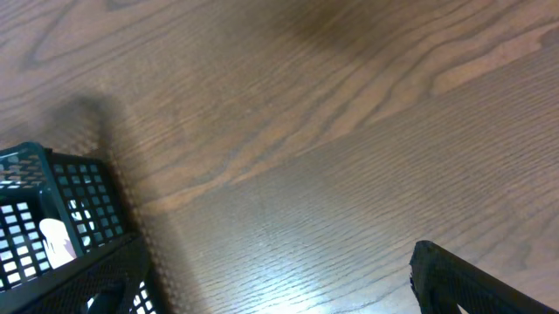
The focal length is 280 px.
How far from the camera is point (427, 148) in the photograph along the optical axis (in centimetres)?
27.2

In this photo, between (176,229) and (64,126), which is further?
(64,126)

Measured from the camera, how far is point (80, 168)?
28.9cm

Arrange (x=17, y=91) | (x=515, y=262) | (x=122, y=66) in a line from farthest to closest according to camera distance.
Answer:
(x=17, y=91), (x=122, y=66), (x=515, y=262)

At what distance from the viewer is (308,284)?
0.29 m

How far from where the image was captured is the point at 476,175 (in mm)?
264

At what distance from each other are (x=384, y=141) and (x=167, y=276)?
27.8cm

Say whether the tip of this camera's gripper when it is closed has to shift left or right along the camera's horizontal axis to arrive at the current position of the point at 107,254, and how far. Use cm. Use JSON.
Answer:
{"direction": "left", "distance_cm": 4.9}

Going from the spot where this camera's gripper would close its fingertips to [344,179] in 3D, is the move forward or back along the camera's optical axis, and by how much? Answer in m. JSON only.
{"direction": "forward", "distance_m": 0.191}

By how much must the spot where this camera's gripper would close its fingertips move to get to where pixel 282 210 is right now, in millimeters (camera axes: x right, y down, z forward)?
(6, 23, 202)

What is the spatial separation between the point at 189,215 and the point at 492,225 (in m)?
0.30

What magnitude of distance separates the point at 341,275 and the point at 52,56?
42.6cm

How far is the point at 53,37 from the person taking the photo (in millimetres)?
348

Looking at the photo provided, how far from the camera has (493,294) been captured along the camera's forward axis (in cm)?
6.2

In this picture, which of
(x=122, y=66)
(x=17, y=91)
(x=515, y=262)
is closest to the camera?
(x=515, y=262)

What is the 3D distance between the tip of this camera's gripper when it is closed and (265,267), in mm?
221

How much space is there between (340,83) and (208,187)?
7.00 inches

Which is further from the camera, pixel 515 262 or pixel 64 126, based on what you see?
pixel 64 126

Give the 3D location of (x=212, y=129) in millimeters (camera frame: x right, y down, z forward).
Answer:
(-70, -29, 311)

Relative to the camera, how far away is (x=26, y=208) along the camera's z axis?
1.069ft

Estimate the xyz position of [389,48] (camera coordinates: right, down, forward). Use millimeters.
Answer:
(111, -106, 279)

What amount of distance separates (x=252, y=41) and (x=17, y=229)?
0.33m

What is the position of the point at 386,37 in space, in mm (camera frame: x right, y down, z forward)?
(109, -118, 279)

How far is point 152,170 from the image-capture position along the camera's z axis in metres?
0.32

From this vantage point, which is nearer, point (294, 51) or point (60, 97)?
point (294, 51)

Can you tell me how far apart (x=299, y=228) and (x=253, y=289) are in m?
0.08

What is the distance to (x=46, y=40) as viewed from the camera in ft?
1.15
